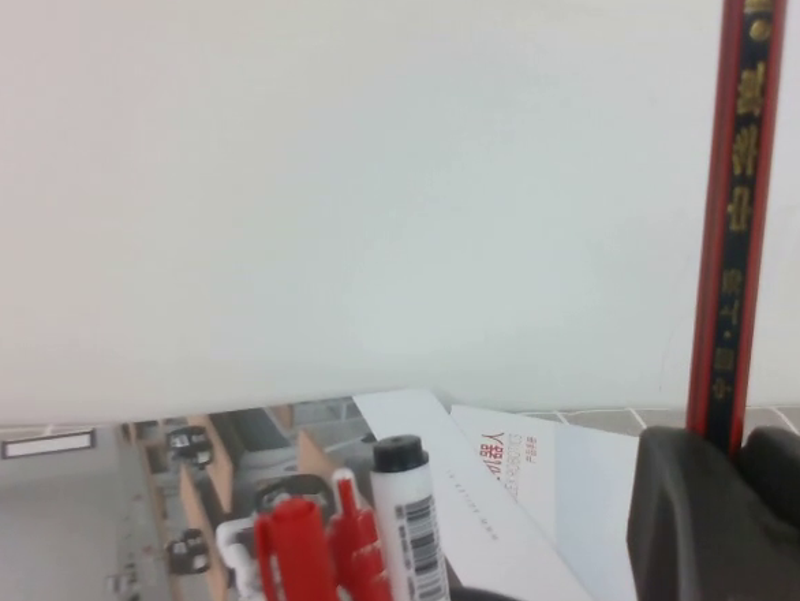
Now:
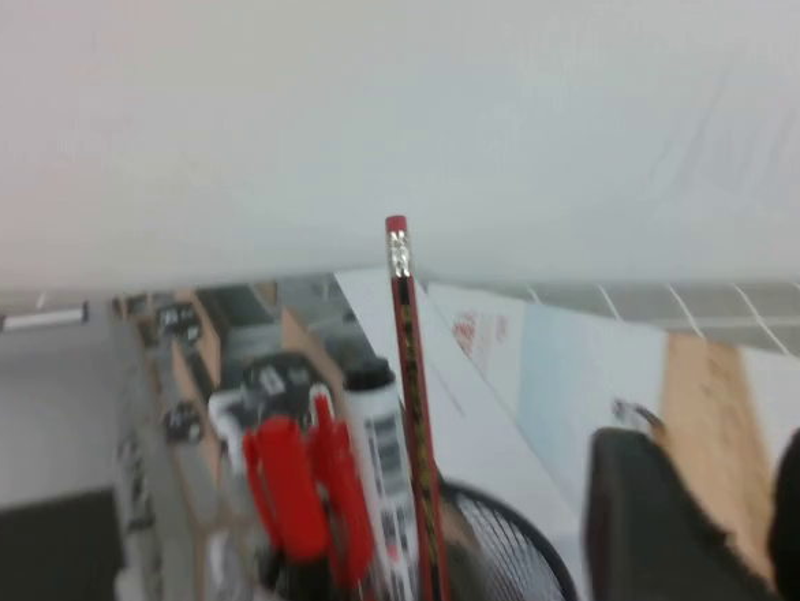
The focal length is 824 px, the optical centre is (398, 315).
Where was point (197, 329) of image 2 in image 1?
[208, 454]
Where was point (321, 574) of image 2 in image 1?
out of view
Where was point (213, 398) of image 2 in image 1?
[222, 526]
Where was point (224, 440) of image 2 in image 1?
[232, 570]
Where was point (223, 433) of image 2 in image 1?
[231, 563]
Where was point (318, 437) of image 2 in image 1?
[341, 525]
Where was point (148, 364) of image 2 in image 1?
[154, 489]
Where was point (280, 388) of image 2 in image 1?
hidden
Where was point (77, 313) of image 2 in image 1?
[84, 440]
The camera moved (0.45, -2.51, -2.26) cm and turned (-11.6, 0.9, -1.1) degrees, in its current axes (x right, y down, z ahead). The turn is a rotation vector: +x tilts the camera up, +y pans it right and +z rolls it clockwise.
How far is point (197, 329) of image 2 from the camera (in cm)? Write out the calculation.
Same point in image 1: (208, 454)
Lens distortion: small
With the camera's turn undone = (208, 454) rotated by (11.6, -0.9, 1.1) degrees = (196, 282)
Parallax in y = 282 - 329 = -47 px
Pixels from centre = 282 - 315 = -33 px
Depth = (focal length * move down - pixels from centre * move ahead) / parallax = (824 * (-2.51) - (-33) * (-2.26)) / (-47) = (-2068.24 - 74.58) / (-47) = -2142.82 / (-47) = 45.6 cm
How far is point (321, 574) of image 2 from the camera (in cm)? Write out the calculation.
Same point in image 1: out of view, so can't triangulate
Depth by eye ~ 24.1 cm
